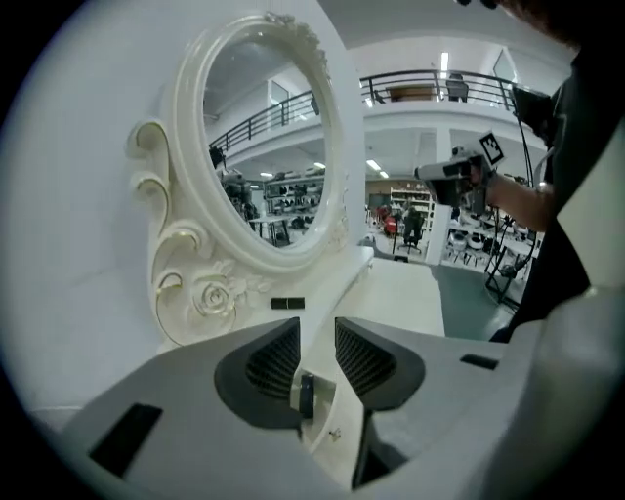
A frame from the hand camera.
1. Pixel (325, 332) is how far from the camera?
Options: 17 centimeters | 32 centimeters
32 centimeters
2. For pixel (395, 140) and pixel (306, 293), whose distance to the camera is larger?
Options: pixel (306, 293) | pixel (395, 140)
pixel (395, 140)
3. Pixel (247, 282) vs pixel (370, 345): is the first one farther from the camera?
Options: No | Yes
Yes
